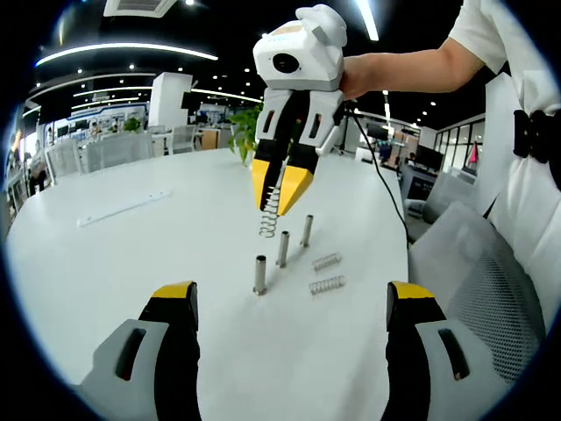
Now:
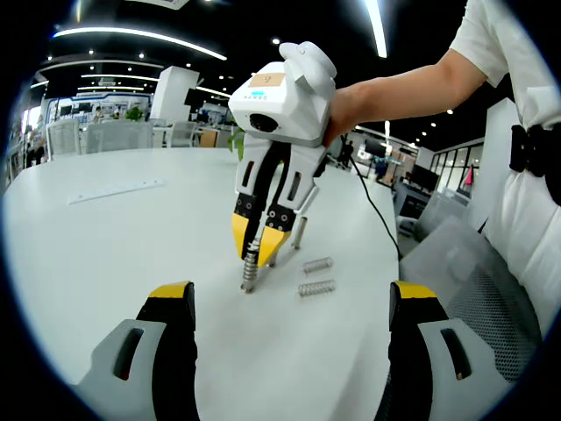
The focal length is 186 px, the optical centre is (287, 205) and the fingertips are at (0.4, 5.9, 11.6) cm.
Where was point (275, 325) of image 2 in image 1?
[286, 326]
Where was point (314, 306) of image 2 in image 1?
[325, 303]
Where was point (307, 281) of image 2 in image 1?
[317, 279]
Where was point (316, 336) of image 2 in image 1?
[328, 333]
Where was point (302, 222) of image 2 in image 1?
[309, 220]
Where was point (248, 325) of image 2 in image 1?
[261, 327]
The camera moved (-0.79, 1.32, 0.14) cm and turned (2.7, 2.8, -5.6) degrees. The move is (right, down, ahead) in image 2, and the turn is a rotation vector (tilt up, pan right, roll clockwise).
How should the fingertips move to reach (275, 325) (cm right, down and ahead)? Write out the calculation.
Match in image 1: (286, 326)
Lens distortion: too large to triangulate
Estimated depth: about 16.7 cm
Right of the camera: about -1.3 cm
Down from the camera: about 12.7 cm
From the fingertips = (right, down, depth) - fingertips = (-1.3, 12.7, 16.7) - (0.4, 5.9, 11.6) = (-1.7, 6.8, 5.1) cm
Between the fingers? no
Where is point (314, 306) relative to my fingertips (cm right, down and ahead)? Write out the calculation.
Match in image 1: (325, 303)
Lens distortion: large, but it mostly cancels out here
With the camera's turn undone = (325, 303) rotated by (-2.7, -2.8, 5.6) degrees = (306, 317)
Shift in y = 317 - 306 = 11 px
Pixels from centre = 317 - 205 = 112 px
Depth = (focal length * move down - pixels from centre * move ahead) / shift = (186 * 1.32 - 112 * 0.14) / 11 = (245.52 - 15.68) / 11 = 229.84 / 11 = 20.9 cm
Right of the camera: about 3.4 cm
Down from the camera: about 12.7 cm
From the fingertips = (right, down, depth) - fingertips = (3.4, 12.7, 20.9) - (0.4, 5.9, 11.6) = (3.0, 6.8, 9.3) cm
Between the fingers? no
